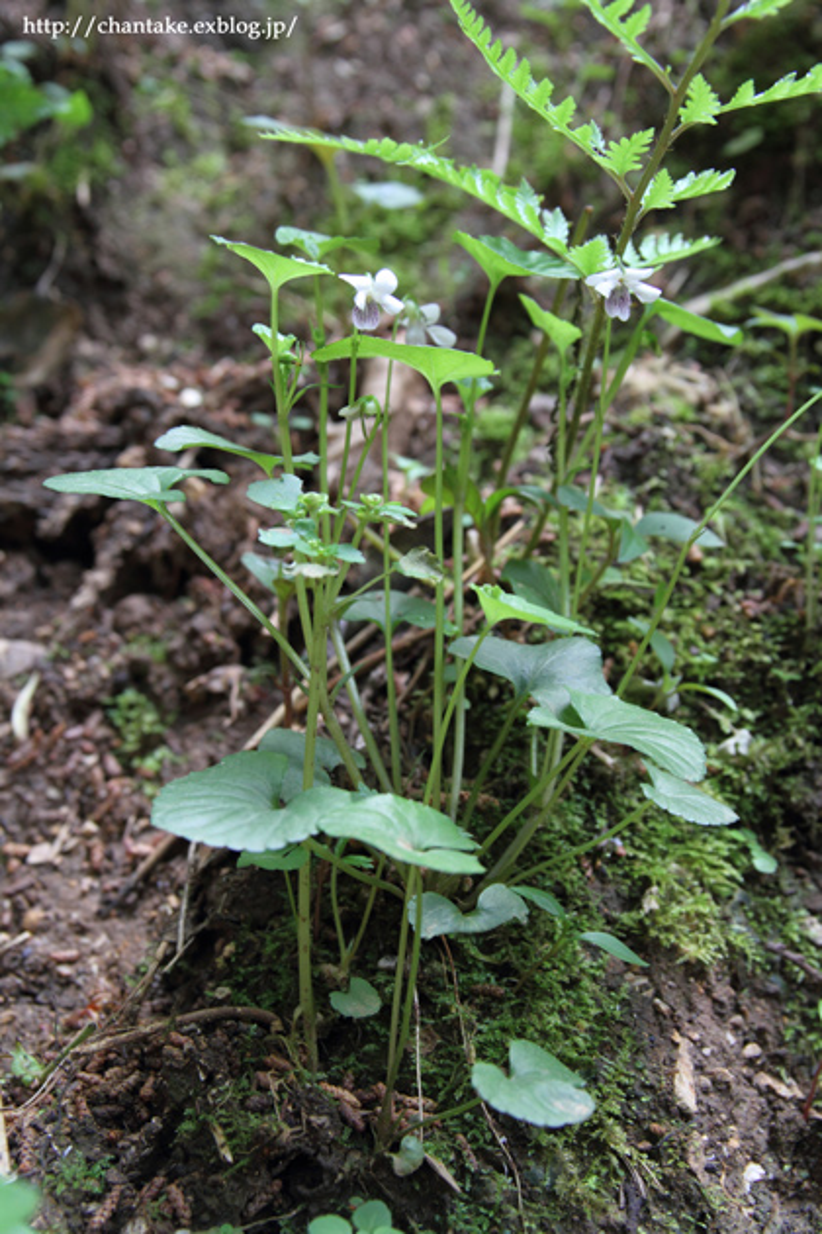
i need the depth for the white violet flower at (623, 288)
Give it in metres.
Around 0.233 metres.
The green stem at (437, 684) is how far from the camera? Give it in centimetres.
Around 24.6 centimetres.
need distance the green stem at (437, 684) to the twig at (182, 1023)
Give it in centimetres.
Around 9.8 centimetres.
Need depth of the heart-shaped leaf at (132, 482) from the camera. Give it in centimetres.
Around 23.1 centimetres.
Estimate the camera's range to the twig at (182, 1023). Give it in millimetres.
Around 238 millimetres.
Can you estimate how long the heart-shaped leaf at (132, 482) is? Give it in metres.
Around 0.041 metres.
